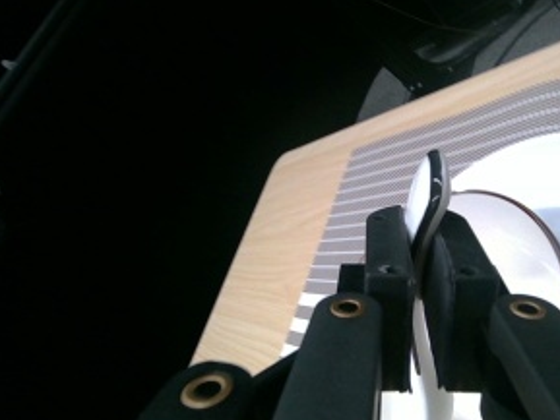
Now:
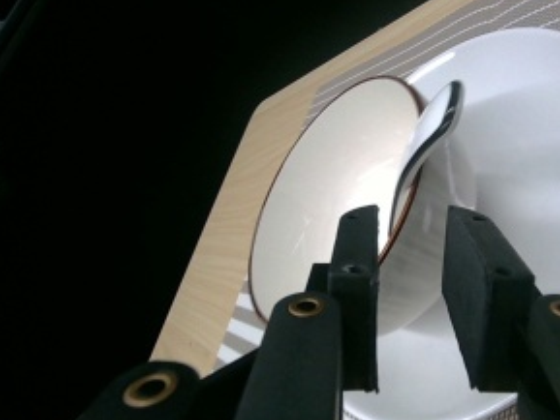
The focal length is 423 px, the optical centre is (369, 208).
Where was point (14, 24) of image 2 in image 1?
[24, 65]
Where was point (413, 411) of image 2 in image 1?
out of view
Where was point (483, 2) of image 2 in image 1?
[548, 87]
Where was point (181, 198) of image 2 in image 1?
[183, 239]
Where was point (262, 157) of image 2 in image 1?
[290, 217]
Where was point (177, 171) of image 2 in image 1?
[180, 212]
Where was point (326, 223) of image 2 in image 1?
hidden
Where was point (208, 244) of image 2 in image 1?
[230, 305]
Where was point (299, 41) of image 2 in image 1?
[305, 82]
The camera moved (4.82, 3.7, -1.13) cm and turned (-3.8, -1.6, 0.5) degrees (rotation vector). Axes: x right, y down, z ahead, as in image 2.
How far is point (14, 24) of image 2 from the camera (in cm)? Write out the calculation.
Match in image 1: (24, 65)
Lens distortion: small
Corrected for the turn = (24, 65) rotated by (3.8, 1.6, -0.5) degrees = (34, 40)
Parallax in x = 34 - 14 = 20 px
Pixels from centre = 34 - 369 = -335 px
Depth = (focal length * move right - pixels from centre * move ahead) / parallax = (423 * 4.82 - (-335) * (-1.13)) / 20 = (2038.86 - 378.55) / 20 = 1660.31 / 20 = 83.0 cm
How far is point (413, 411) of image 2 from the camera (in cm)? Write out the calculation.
Match in image 1: out of view, so can't triangulate
Depth by eye ≈ 16.5 cm
